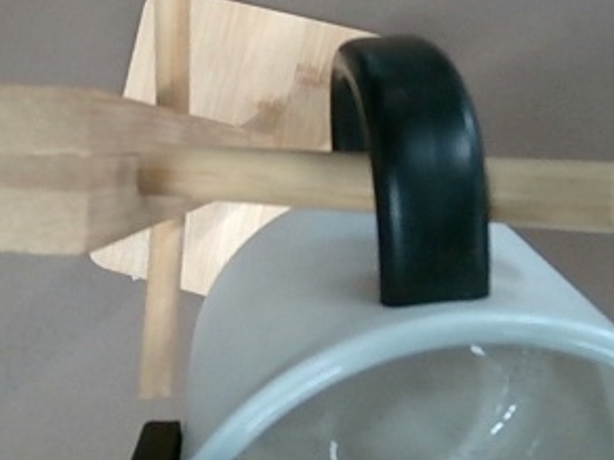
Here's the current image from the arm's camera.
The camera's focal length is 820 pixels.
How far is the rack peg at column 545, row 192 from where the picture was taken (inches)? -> That's 4.8 in.
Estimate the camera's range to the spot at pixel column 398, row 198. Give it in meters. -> 0.118 m.
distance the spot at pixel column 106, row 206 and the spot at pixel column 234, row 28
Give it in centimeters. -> My estimate is 33.0 cm.
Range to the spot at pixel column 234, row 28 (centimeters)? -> I'd estimate 43.9 cm.
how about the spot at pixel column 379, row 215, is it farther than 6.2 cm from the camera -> yep
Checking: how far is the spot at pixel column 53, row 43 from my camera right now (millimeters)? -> Its depth is about 454 mm.
